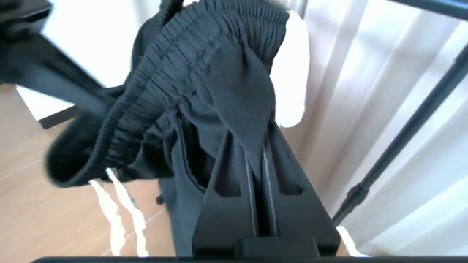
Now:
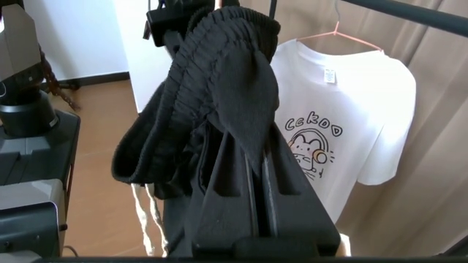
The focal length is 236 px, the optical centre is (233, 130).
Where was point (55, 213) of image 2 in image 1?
out of view
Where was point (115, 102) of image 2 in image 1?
[0, 112]
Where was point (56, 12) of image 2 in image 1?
out of view
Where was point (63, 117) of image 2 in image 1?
out of view
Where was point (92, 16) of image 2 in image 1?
out of view
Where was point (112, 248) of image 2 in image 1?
out of view
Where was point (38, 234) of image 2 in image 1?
out of view
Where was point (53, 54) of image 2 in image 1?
out of view
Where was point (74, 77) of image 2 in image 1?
out of view
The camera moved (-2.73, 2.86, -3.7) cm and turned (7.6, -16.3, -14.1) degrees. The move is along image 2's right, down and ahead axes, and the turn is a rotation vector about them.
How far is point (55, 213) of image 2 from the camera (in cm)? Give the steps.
Same point in image 1: out of view, so can't triangulate
Estimated depth ≈ 38.9 cm
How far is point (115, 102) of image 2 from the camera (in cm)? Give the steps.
Same point in image 1: (0, 112)
Lens distortion: too large to triangulate
Estimated depth ≈ 216.1 cm
